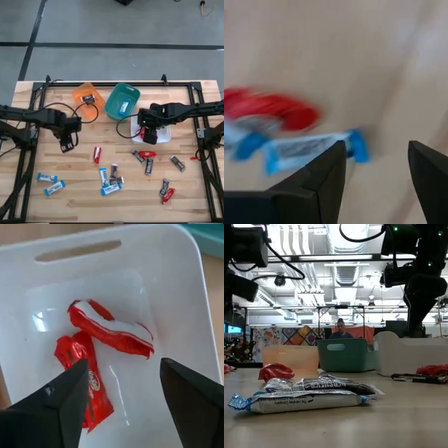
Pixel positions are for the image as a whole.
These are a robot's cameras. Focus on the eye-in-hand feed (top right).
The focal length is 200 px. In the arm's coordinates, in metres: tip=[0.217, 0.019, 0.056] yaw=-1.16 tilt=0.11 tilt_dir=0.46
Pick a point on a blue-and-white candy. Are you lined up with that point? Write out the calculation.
Blue-and-white candy: pixel (314, 148)
Where the gripper would land: (372, 118)
Offset right in the picture ~ -0.050 m
Offset up in the picture ~ -0.024 m
Picture right, in the arm's axes = (cos(yaw), sin(yaw)) = (cos(-1.16), sin(-1.16)) = (0.399, -0.917)
Picture up, in the arm's axes = (-sin(yaw), cos(yaw)) = (0.917, 0.399)
Move = offset right * picture right + offset up * picture up = -0.050 * (0.399, -0.917) + (-0.024) * (0.917, 0.399) = (-0.042, 0.036) m
New position = tip + move = (0.217, 0.019) + (-0.042, 0.036) = (0.175, 0.055) m
Length of the move = sqrt((-0.042)**2 + 0.036**2) = 0.055 m
Lined up (within 0.02 m)? 0.055 >= 0.02, so no
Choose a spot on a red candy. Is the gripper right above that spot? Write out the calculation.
Red candy: pixel (261, 111)
Where the gripper would land: (372, 118)
Offset right in the picture ~ -0.088 m
Offset up in the picture ~ 0.010 m
Picture right, in the arm's axes = (cos(yaw), sin(yaw)) = (cos(-1.16), sin(-1.16)) = (0.399, -0.917)
Picture up, in the arm's axes = (-sin(yaw), cos(yaw)) = (0.917, 0.399)
Move = offset right * picture right + offset up * picture up = -0.088 * (0.399, -0.917) + 0.010 * (0.917, 0.399) = (-0.026, 0.085) m
New position = tip + move = (0.217, 0.019) + (-0.026, 0.085) = (0.191, 0.104) m
Length of the move = sqrt((-0.026)**2 + 0.085**2) = 0.089 m
Lined up (within 0.02 m)? 0.089 >= 0.02, so no
